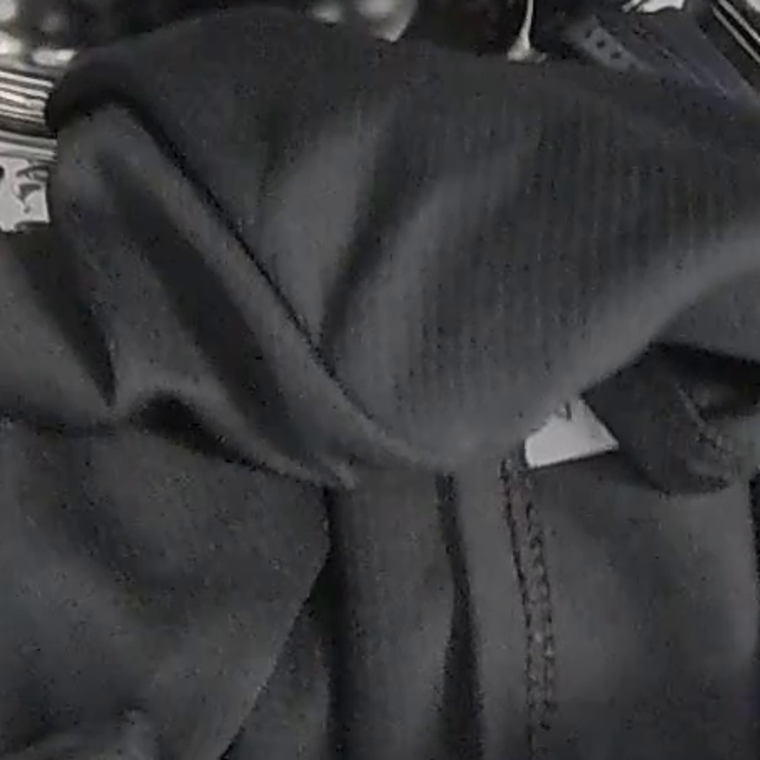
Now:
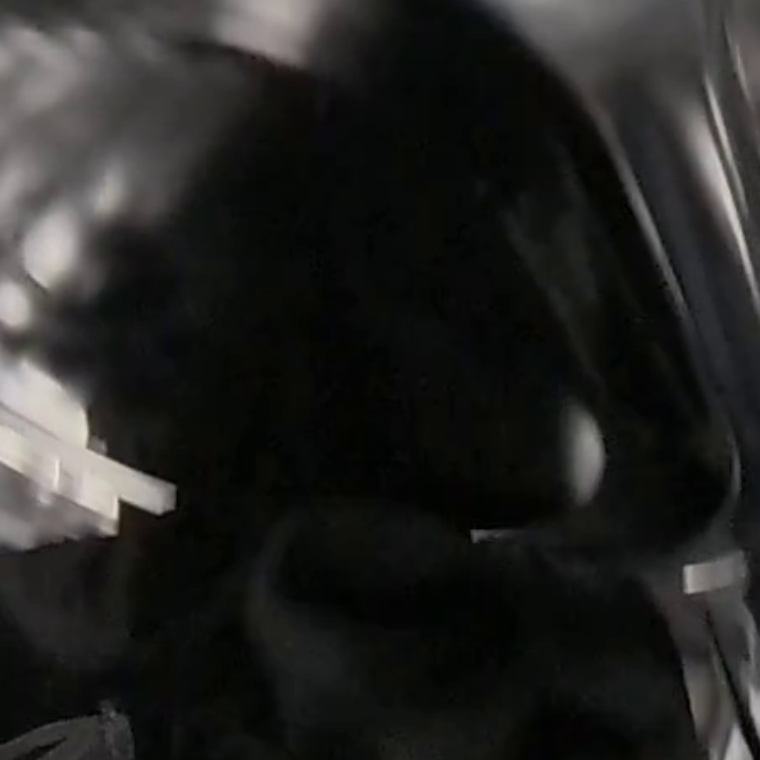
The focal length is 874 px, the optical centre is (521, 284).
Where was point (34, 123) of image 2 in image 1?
out of view
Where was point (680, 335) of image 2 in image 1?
out of view
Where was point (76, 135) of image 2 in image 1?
out of view
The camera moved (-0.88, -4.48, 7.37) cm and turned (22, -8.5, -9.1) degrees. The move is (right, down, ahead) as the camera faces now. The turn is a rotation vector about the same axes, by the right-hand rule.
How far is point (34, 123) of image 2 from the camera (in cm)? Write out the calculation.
Same point in image 1: out of view, so can't triangulate
Estimated depth ≈ 21.4 cm
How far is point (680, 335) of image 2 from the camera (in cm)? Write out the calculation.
Same point in image 1: out of view, so can't triangulate
Estimated depth ≈ 25.8 cm
